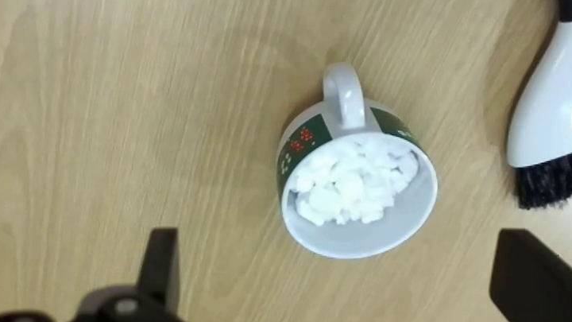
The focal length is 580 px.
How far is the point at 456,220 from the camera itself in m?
0.597

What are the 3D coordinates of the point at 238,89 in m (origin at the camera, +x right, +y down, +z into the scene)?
(-0.040, -0.060, 0.487)

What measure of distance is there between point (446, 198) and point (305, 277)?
16.2cm

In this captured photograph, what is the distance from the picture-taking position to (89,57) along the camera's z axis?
45.5 centimetres

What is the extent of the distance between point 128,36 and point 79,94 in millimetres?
67

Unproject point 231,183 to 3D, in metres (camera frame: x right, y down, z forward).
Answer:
(-0.051, 0.021, 0.538)

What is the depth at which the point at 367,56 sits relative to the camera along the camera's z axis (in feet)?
1.601

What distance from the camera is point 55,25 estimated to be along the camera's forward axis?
438 millimetres

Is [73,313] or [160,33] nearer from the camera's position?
[160,33]

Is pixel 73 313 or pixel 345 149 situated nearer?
pixel 345 149

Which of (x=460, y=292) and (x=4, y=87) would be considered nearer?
(x=4, y=87)

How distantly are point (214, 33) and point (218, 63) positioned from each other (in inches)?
0.97

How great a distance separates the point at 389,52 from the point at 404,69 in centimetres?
2.1

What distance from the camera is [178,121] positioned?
1.623 ft

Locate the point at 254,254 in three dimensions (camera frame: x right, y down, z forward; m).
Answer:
(-0.032, 0.094, 0.588)

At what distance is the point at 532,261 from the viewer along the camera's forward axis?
0.477ft

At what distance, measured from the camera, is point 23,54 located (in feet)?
1.465

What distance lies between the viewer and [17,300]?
0.583m

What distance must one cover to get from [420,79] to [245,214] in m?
0.200

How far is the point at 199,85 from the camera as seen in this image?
48.1 centimetres
